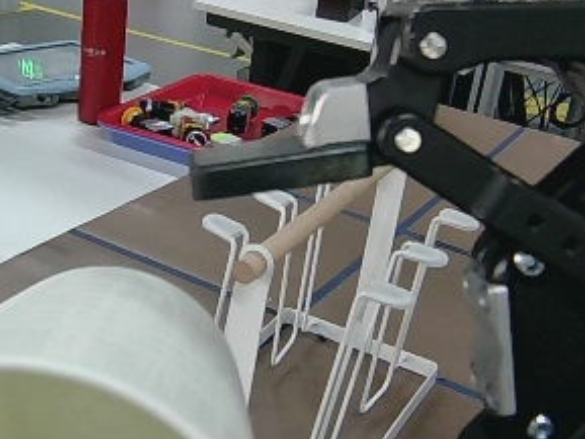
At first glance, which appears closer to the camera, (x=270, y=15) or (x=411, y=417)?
(x=411, y=417)

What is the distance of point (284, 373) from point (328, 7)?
5.196 feet

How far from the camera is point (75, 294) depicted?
178mm

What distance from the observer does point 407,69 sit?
0.195 metres

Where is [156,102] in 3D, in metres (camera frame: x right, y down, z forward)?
(-0.200, -0.174, 1.371)

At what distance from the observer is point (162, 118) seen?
133.3cm

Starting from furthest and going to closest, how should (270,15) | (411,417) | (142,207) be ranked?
1. (270,15)
2. (142,207)
3. (411,417)

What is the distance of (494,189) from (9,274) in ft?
2.177

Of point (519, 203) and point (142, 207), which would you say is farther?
point (142, 207)

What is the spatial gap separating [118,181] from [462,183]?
3.392 ft

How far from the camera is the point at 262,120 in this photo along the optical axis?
1.394 metres

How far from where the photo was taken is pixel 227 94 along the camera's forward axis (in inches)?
59.46

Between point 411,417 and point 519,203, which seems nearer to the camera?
point 519,203

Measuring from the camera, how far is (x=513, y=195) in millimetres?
196

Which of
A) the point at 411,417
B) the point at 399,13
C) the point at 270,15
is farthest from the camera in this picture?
the point at 270,15

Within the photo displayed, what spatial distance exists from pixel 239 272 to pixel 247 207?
0.487 m

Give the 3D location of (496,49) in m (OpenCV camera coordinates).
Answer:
(0.042, -0.035, 0.196)

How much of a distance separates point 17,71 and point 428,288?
84.6cm

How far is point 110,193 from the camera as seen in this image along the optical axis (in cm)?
116.0

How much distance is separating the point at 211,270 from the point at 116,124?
51.0 cm

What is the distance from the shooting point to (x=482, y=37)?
19.5 centimetres

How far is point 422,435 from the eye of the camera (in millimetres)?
678

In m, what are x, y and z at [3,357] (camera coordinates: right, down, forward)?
(-0.042, 0.020, 0.134)
